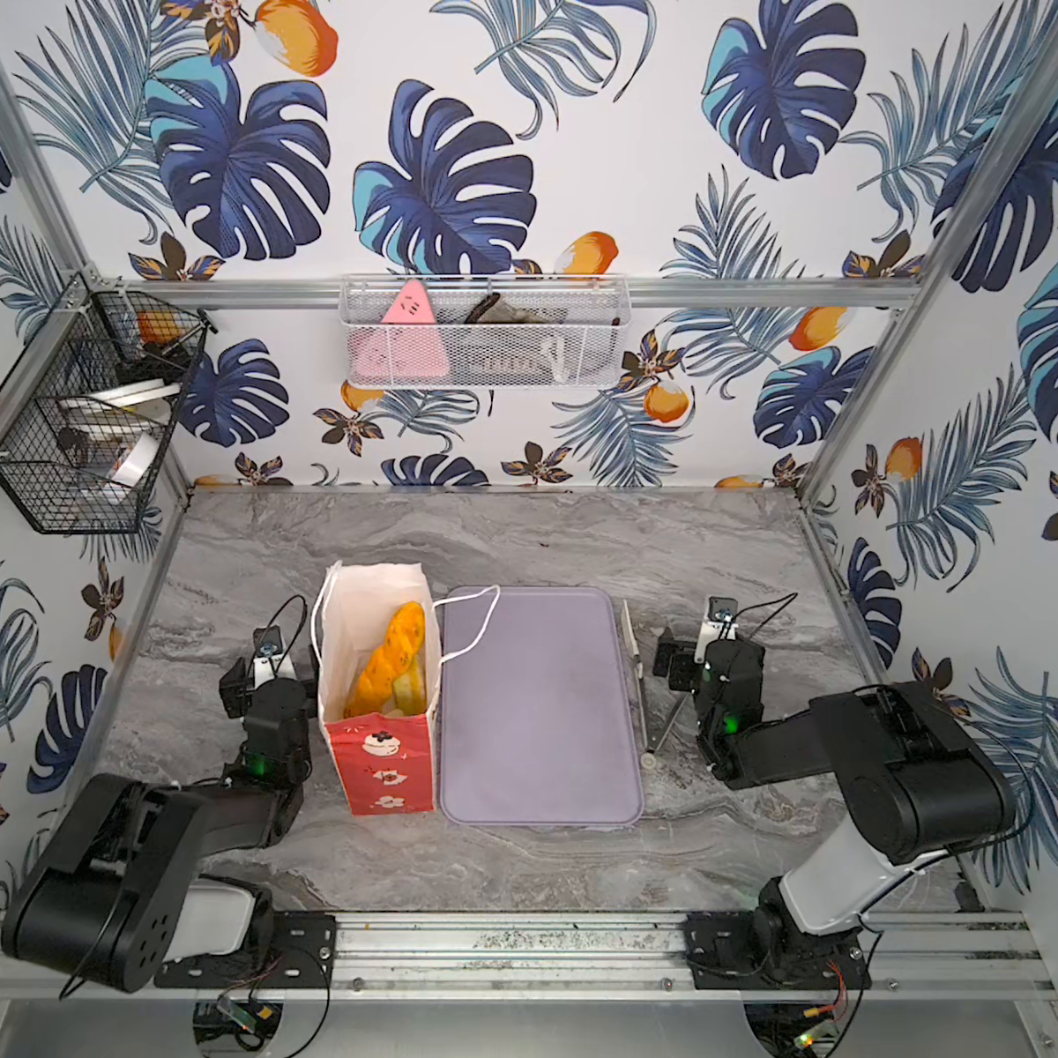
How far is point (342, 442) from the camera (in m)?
1.189
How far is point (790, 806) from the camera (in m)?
0.870
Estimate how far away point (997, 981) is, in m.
0.747
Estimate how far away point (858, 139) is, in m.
0.812
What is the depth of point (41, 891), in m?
0.441
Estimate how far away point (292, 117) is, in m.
0.787
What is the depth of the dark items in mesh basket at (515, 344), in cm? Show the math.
Edges: (515, 306), (515, 381)
True size ≈ 11.1 cm
Size in pixels = 381 - 306 = 75 px
Focal length ≈ 660 px
Distance = focal length · true size / size in pixels = 660 · 11.1 / 75 = 97.7 cm
